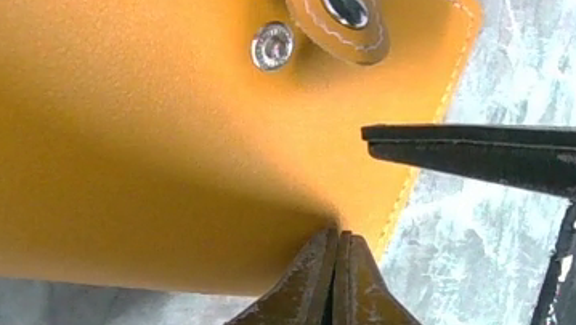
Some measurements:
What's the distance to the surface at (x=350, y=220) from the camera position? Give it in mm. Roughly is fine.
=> Depth: 146 millimeters.
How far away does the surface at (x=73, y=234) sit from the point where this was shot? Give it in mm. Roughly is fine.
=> Its depth is about 113 millimeters.
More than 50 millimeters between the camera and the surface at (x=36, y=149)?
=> Yes
